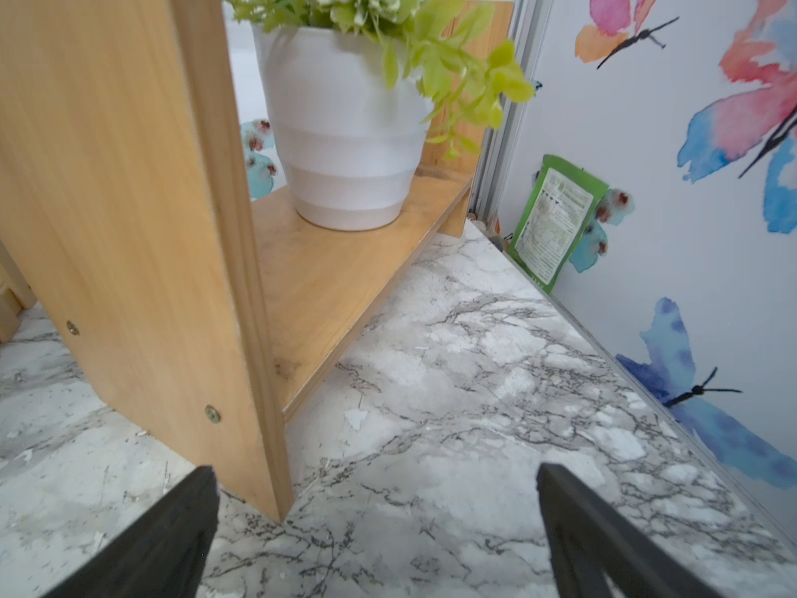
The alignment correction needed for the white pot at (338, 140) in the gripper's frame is 21 mm to the left and 76 mm up.
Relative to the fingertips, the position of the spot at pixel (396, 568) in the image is lower.
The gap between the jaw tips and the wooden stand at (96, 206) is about 115 mm.
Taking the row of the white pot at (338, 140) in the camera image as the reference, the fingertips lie below it.
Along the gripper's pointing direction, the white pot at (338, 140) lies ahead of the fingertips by 161 mm.
